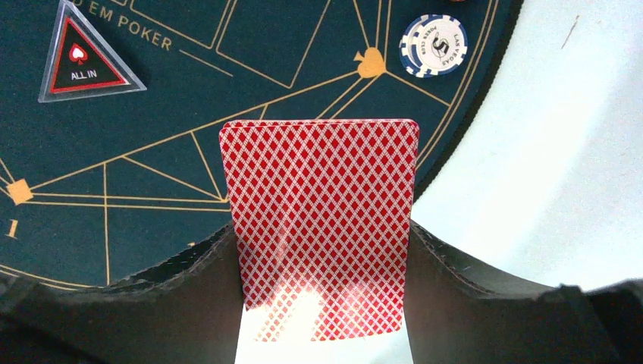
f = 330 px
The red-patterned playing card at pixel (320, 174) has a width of 6 centimeters.
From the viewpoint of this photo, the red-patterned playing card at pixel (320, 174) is 11 centimeters away.
